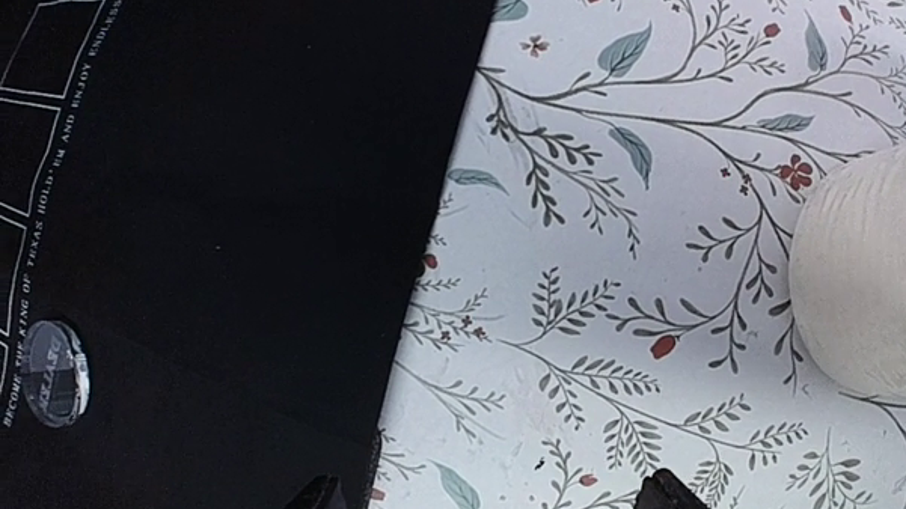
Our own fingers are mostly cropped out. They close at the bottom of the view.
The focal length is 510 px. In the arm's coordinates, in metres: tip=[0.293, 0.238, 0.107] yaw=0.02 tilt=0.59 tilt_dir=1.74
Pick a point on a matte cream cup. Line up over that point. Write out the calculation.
Matte cream cup: at (879, 234)
Going straight down, the gripper lands at: (517, 410)
Offset right in the image ≈ 0.117 m
Offset up in the image ≈ 0.055 m
Image right, in the arm's axes = (cos(yaw), sin(yaw)) = (cos(0.02), sin(0.02)) = (1.000, 0.020)
Image up, in the arm's axes = (-sin(yaw), cos(yaw)) = (-0.020, 1.000)
Move = offset right × image right + offset up × image up = 0.117 × (1.000, 0.020) + 0.055 × (-0.020, 1.000) = (0.116, 0.057) m
New position = tip + move = (0.293, 0.238) + (0.116, 0.057) = (0.409, 0.295) m
Distance to move = √(0.116² + 0.057²) = 0.129 m
Lined up before moving (within 0.02 m)? 0.129 ≥ 0.02, so no
